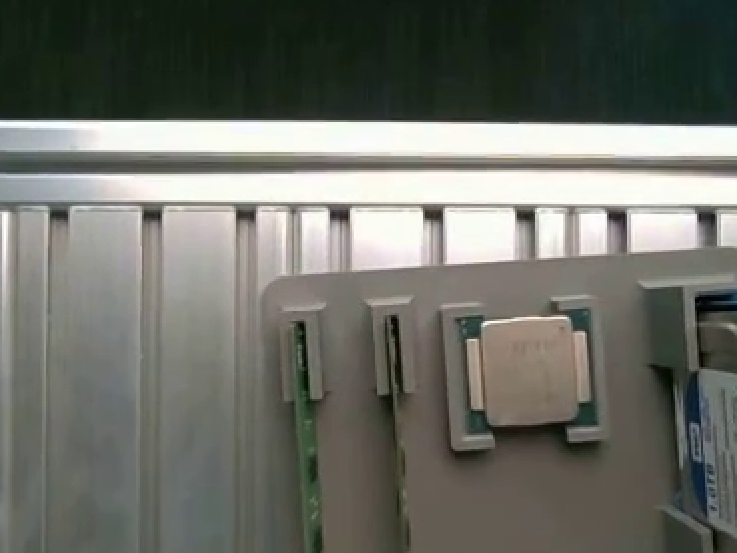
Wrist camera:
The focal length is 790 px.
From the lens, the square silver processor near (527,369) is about 12.4 inches away.
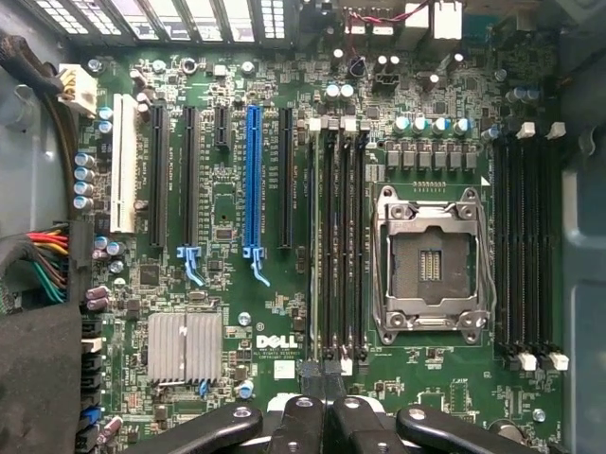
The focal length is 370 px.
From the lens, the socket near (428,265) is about 9.7 inches away.
